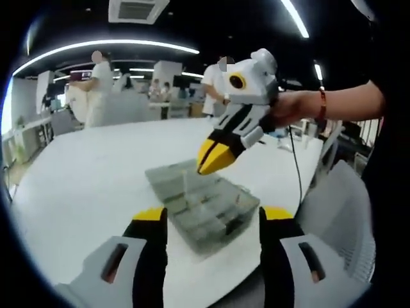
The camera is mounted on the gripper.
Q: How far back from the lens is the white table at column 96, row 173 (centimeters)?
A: 32.4
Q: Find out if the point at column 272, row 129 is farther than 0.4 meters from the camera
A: no
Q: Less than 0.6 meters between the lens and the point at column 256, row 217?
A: yes
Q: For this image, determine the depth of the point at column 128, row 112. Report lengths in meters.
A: 1.061
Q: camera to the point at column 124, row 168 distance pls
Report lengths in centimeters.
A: 38.2
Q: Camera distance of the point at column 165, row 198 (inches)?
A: 9.7
